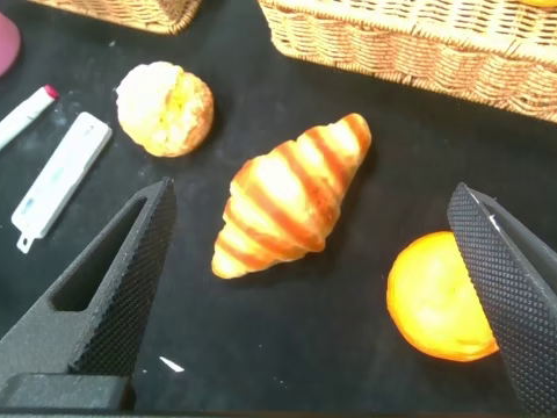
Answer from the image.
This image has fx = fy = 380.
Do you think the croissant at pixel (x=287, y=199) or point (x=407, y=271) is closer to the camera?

Point (x=407, y=271).

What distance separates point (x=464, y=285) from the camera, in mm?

185 mm.

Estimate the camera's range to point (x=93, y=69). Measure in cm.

39.4 cm.

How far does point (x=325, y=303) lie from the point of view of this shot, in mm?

270 mm.

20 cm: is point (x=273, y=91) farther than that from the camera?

Yes.

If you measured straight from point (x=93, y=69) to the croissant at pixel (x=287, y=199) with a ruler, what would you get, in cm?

28.3 cm.

